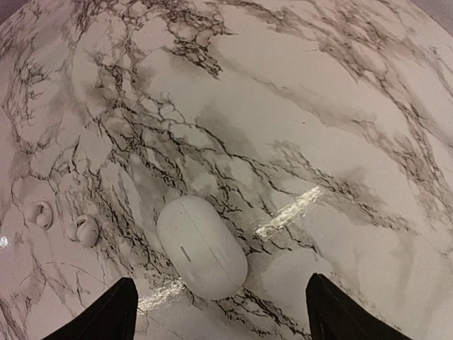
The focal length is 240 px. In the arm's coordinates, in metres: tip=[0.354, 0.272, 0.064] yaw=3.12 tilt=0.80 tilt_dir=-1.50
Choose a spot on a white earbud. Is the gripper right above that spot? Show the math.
White earbud: at (38, 212)
Going straight down, the gripper lands at: (228, 282)
Gap right in the image ≈ -0.167 m
Gap up in the image ≈ 0.040 m
Image right, in the arm's axes = (cos(yaw), sin(yaw)) = (cos(3.12), sin(3.12)) = (-1.000, 0.022)
Image up, in the arm's axes = (-sin(yaw), cos(yaw)) = (-0.022, -1.000)
Move = gap right * image right + gap up * image up = -0.167 * (-1.000, 0.022) + 0.040 * (-0.022, -1.000) = (0.166, -0.044) m
Target = tip + move = (0.354, 0.272) + (0.166, -0.044) = (0.520, 0.228) m
Distance to move = sqrt(0.166^2 + (-0.044)^2) = 0.172 m
Lined up (within 0.02 m)? 0.172 >= 0.02, so no
